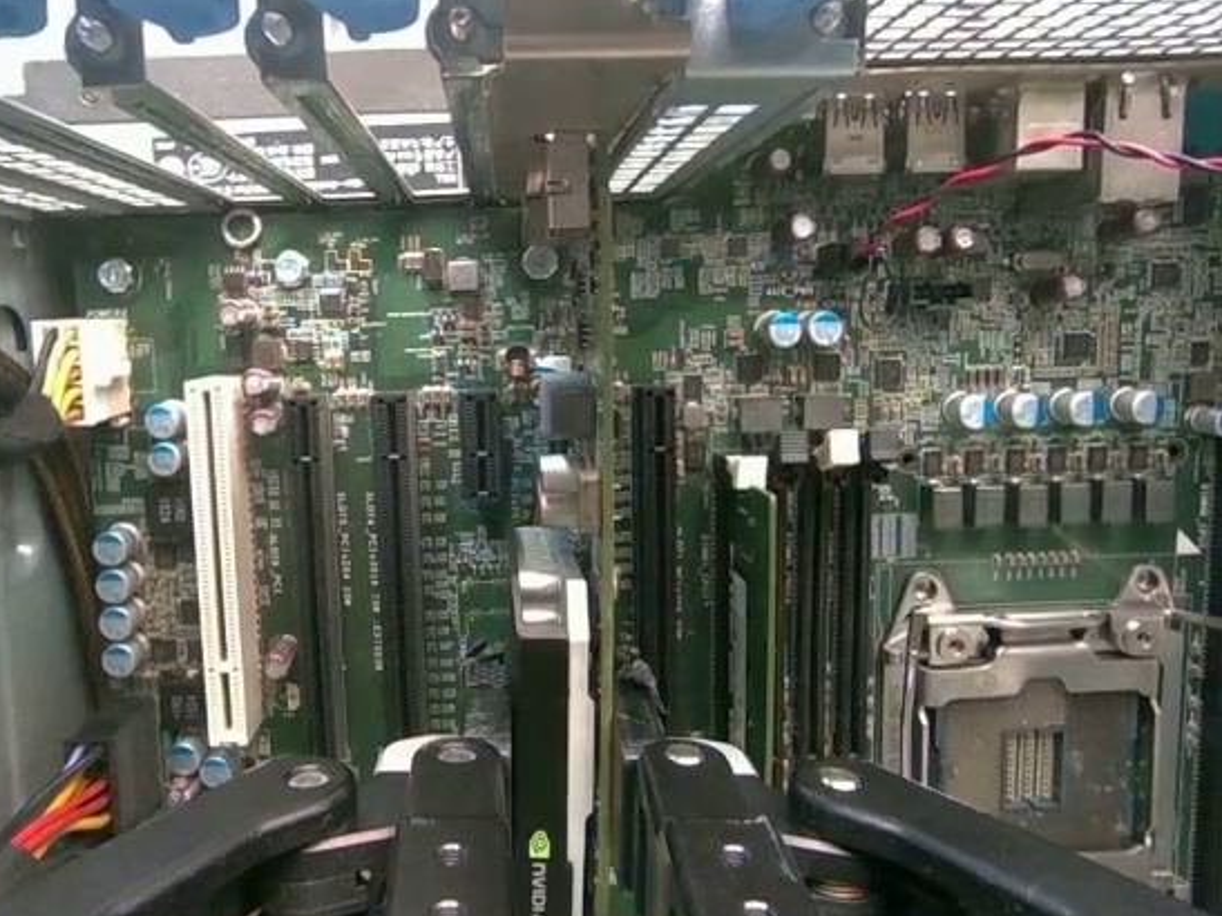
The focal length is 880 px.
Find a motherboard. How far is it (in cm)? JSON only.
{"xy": [380, 313], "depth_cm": 20.8}
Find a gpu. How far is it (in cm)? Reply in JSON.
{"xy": [552, 691], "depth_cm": 12.5}
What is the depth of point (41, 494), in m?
0.203
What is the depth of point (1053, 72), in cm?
17.3
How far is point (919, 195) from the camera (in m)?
0.206
